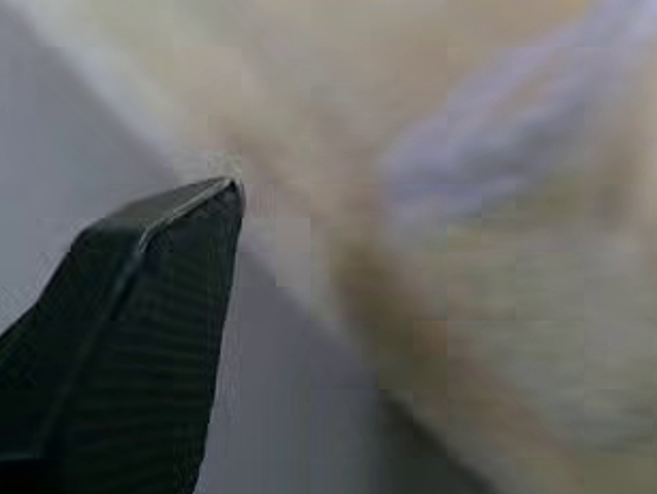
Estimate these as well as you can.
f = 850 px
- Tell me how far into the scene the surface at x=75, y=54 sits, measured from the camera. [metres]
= 0.156
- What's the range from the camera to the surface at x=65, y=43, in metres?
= 0.157
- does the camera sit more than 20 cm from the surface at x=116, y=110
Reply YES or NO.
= NO
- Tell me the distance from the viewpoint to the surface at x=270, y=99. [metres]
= 0.147
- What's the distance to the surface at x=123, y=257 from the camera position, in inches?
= 3.0
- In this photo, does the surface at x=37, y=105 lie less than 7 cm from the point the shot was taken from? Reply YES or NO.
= NO
